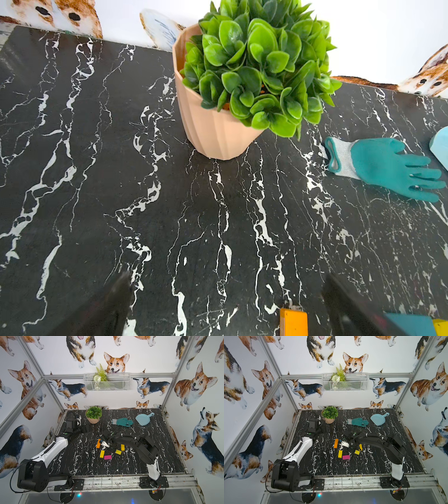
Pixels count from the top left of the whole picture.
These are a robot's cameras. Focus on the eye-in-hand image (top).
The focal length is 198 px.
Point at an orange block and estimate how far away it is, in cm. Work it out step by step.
Location: (293, 331)
Edges: (279, 330), (308, 330)
Size in the image = 308 - 279 = 29 px
Actual size ≈ 3.2 cm
Depth = focal length * actual size / size in the image = 198 * 3.2 / 29 = 21.8 cm
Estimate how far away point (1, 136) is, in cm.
24.9
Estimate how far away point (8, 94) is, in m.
0.27
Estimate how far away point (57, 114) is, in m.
0.28
